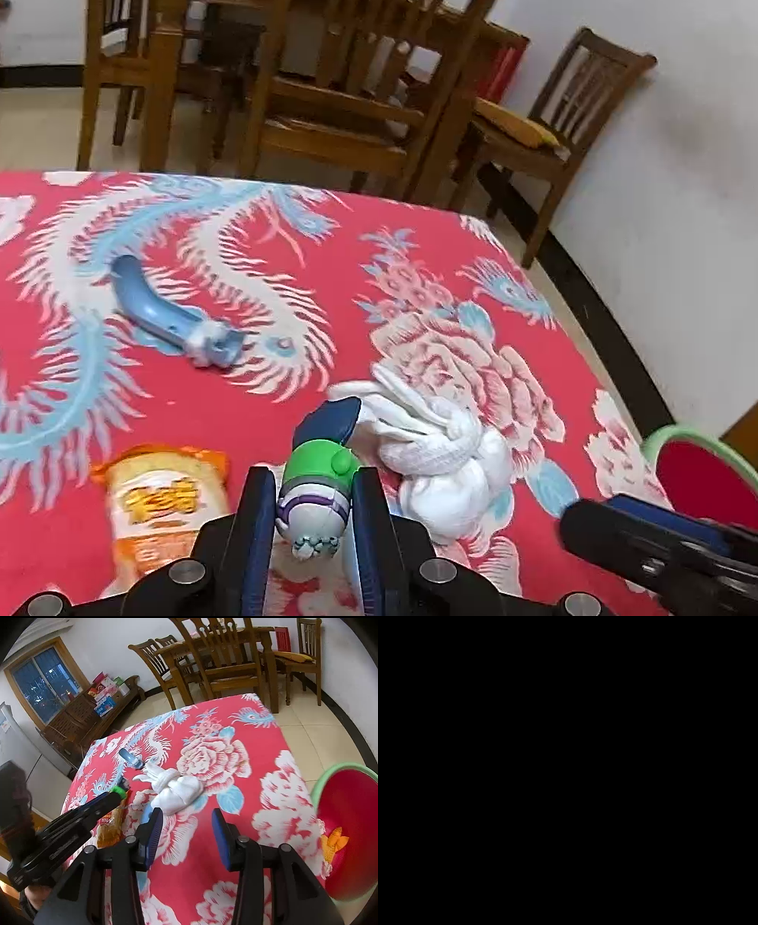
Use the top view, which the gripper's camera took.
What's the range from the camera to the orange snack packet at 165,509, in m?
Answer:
The depth is 0.125 m.
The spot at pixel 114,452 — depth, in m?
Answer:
The camera is 0.153 m from the spot at pixel 114,452.
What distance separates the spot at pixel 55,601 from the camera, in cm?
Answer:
Close to 5.5 cm.
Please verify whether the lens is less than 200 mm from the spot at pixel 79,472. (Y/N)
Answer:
Y
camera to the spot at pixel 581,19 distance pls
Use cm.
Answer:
Depth: 156.4 cm.
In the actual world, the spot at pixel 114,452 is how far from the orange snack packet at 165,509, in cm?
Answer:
Looks like 4.6 cm.
